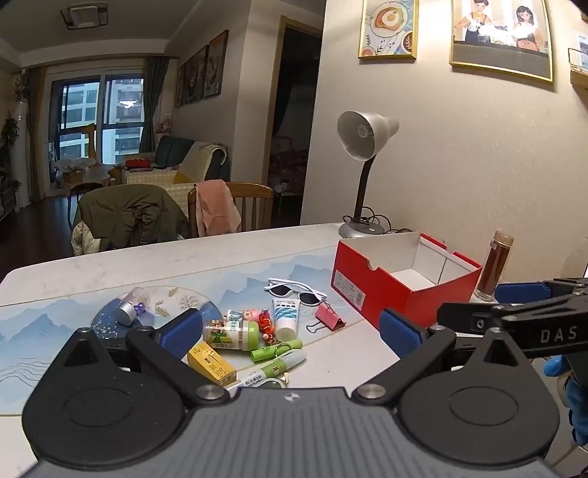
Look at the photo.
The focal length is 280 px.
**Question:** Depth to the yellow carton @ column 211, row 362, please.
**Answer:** around 13.1 inches

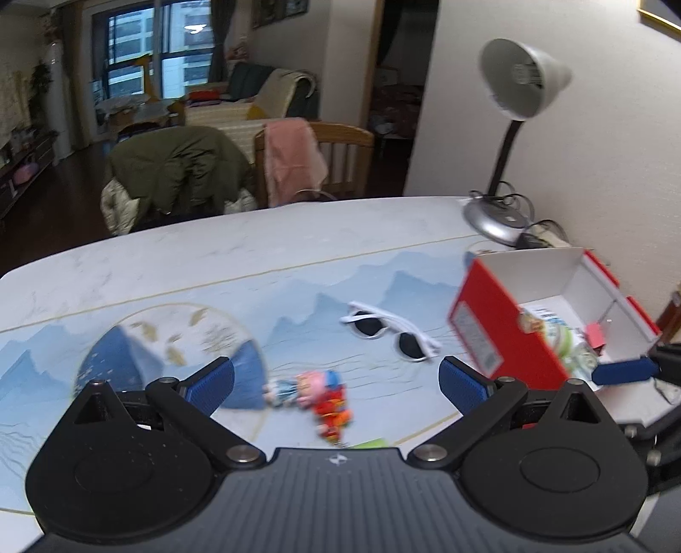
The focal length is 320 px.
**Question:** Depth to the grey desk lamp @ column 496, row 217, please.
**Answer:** around 25.0 inches

